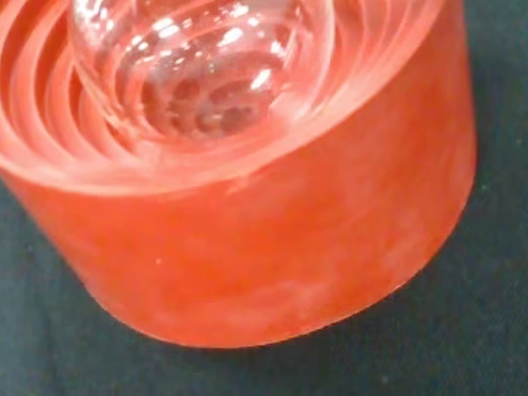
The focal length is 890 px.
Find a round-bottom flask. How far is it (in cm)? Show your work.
Position in the image: (200, 31)
Edges: (70, 29), (333, 29)
Span in pixels = 333 − 70 = 263 px
True span ≈ 4.8 cm
Depth = focal length × true span / span in pixels = 890 × 4.8 / 263 = 16.2 cm
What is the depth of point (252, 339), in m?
0.170
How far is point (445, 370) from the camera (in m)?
0.160
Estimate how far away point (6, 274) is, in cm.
20.2
